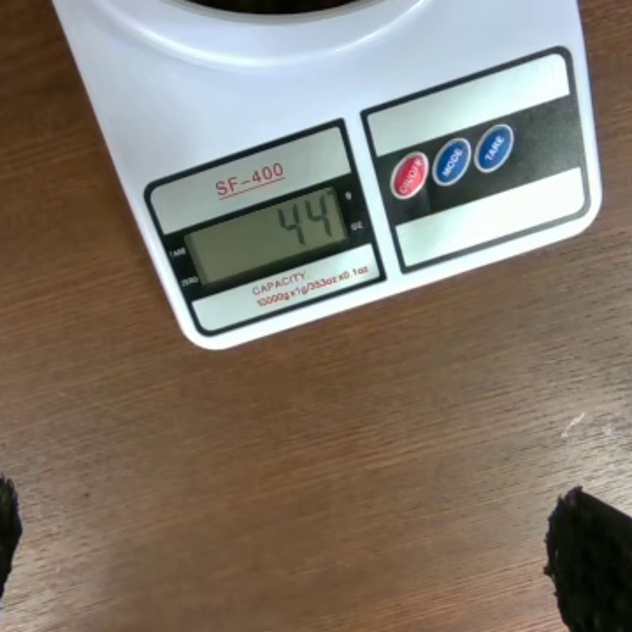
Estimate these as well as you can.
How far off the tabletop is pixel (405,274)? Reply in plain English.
Measured up from the tabletop, pixel (405,274) is at 1.5 cm.
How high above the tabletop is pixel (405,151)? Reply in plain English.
Relative to the tabletop, the height of pixel (405,151) is 2.0 cm.
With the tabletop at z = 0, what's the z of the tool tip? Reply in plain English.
The tool tip's height over the tabletop is 12.5 cm.
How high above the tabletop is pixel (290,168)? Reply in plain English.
Relative to the tabletop, the height of pixel (290,168) is 2.1 cm.
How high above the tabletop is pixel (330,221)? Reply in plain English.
Measured up from the tabletop, pixel (330,221) is at 1.8 cm.
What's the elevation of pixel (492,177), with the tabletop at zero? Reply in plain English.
Pixel (492,177) is 1.8 cm above the tabletop.
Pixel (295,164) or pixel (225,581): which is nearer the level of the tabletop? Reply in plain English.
The one that's lower is pixel (225,581).
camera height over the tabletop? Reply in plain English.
The camera is 21.0 cm above the tabletop.
